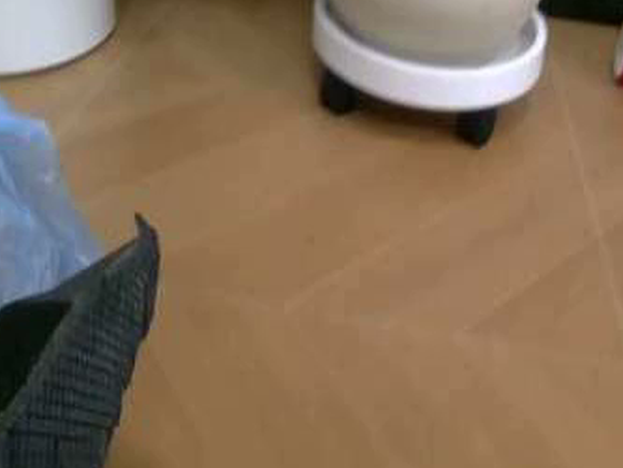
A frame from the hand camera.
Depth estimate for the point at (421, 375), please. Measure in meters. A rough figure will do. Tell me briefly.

Looks like 0.64m.

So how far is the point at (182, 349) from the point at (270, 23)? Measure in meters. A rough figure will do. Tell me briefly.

0.70m

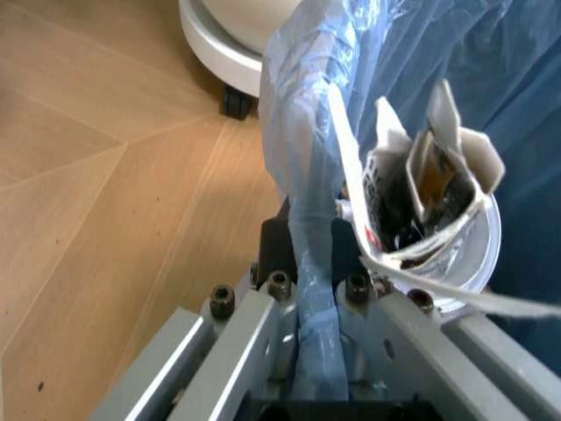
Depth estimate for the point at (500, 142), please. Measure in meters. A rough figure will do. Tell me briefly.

Looks like 0.20m.

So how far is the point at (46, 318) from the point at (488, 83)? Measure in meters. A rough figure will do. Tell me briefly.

0.52m

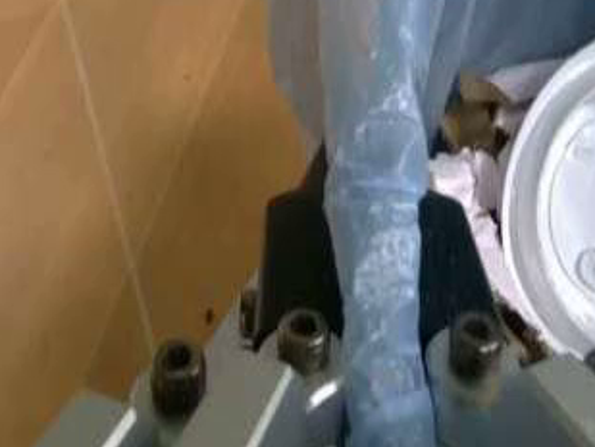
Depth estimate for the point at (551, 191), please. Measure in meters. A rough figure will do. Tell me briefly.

Looks like 0.21m.

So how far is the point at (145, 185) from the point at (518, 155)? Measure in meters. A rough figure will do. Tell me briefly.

0.33m

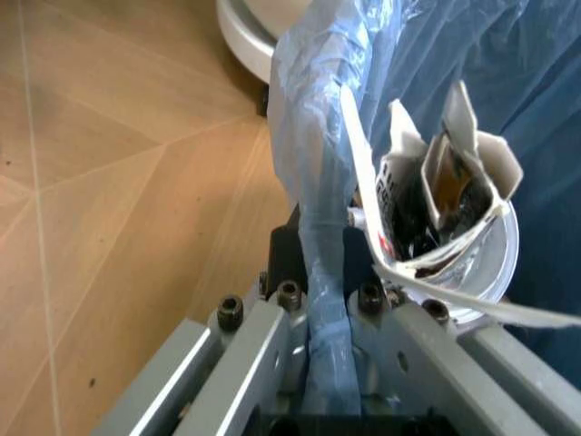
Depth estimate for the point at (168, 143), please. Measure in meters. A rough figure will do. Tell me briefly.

Looks like 0.52m.

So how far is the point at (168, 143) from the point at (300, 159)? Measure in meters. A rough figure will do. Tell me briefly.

0.47m

